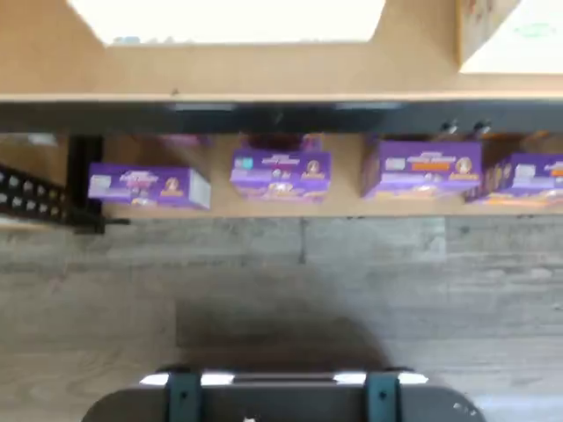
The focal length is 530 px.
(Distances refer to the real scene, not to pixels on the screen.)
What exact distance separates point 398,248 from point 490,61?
2.518ft

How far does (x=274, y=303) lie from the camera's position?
3.331 feet

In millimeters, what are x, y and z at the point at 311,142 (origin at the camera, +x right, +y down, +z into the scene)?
(39, -132, 897)

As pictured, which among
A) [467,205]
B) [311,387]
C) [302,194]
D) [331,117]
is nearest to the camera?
[331,117]

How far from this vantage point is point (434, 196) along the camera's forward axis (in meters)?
0.899

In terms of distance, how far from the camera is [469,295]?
39.76 inches

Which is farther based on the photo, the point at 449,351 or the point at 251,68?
the point at 449,351

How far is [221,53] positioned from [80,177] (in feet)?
2.247

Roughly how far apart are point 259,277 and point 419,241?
316 mm

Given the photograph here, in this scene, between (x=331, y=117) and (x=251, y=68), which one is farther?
(x=331, y=117)

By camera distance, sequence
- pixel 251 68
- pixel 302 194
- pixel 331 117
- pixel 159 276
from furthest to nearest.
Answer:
pixel 159 276
pixel 302 194
pixel 331 117
pixel 251 68

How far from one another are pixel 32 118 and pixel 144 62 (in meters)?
0.088

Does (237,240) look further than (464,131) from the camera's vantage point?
Yes

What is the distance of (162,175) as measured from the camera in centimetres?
74.5

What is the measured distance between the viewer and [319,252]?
3.353 ft

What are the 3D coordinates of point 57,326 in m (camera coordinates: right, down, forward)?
(-0.442, 0.202, 1.020)

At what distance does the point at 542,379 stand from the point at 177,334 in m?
0.690

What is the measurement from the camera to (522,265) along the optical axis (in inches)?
39.88

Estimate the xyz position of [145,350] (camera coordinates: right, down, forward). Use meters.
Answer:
(-0.273, 0.246, 1.012)

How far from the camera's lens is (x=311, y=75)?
0.290 metres

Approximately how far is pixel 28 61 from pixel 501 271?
92.3 centimetres

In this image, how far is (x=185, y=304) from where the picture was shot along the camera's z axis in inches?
40.09

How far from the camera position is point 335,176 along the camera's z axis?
37.77 inches
